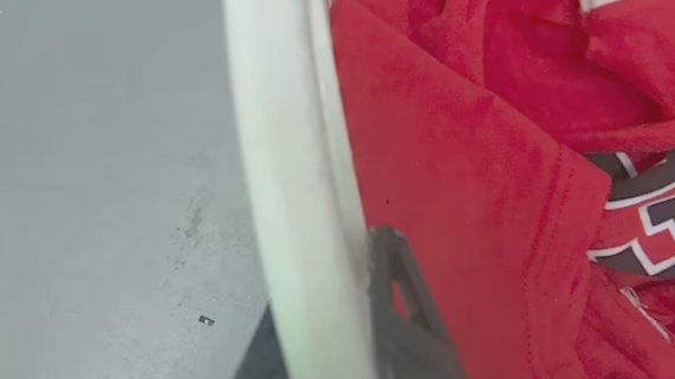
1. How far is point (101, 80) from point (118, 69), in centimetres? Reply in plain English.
Going straight from point (101, 80) to point (118, 69) covers 1.4 cm.
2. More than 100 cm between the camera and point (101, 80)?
no
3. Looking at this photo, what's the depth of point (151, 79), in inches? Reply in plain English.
From the lens, point (151, 79) is about 15.6 in away.
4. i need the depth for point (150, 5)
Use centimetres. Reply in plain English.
From where the picture was taken, point (150, 5) is about 40.1 cm away.
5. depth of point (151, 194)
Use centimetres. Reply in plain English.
Along the camera's viewing axis, point (151, 194) is 38.5 cm out.
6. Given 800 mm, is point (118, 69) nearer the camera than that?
yes
